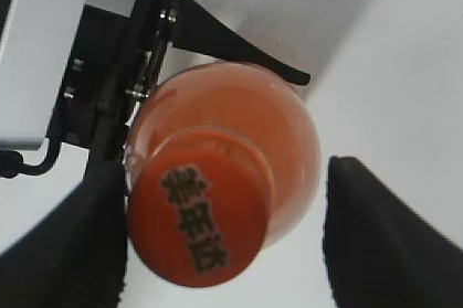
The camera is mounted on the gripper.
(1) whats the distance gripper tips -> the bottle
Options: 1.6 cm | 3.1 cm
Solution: 1.6 cm
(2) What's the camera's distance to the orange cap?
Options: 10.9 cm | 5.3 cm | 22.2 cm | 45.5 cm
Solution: 10.9 cm
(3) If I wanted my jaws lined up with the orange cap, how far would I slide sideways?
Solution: 0.6 cm left.
